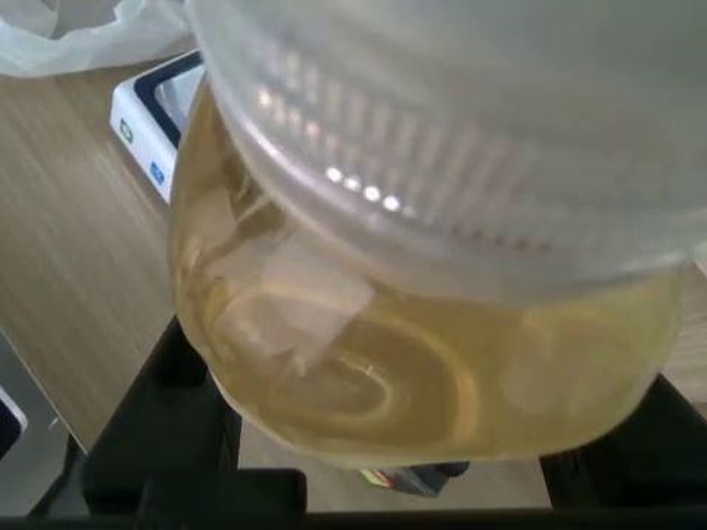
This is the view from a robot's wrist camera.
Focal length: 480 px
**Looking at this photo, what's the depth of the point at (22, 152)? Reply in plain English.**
The range from the camera to the point at (22, 152) is 14.7 inches.

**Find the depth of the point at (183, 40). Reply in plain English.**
The distance between the lens and the point at (183, 40) is 16.7 inches.

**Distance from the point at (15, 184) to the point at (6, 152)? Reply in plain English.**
The estimated distance from the point at (15, 184) to the point at (6, 152) is 1.1 inches.

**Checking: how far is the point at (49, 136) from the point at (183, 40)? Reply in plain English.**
Measured in 3D, the distance from the point at (49, 136) to the point at (183, 40) is 5.6 inches.

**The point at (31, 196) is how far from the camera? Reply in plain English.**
Relative to the camera, the point at (31, 196) sits at a depth of 14.5 inches.

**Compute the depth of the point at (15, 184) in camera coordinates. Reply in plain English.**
From the viewpoint of this photo, the point at (15, 184) is 14.3 inches away.

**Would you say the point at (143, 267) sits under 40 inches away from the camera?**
yes

